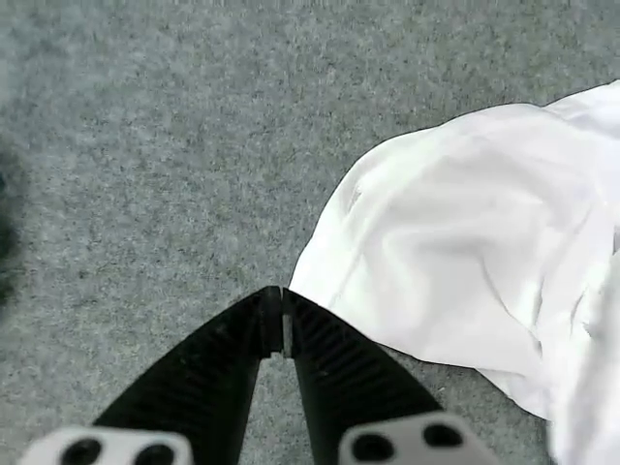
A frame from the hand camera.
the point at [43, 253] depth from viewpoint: 22.3 centimeters
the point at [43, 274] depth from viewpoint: 22.3 centimeters
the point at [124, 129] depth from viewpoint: 22.7 centimeters
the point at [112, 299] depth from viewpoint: 22.8 centimeters
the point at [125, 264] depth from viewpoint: 22.9 centimeters
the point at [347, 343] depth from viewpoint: 10.5 centimeters
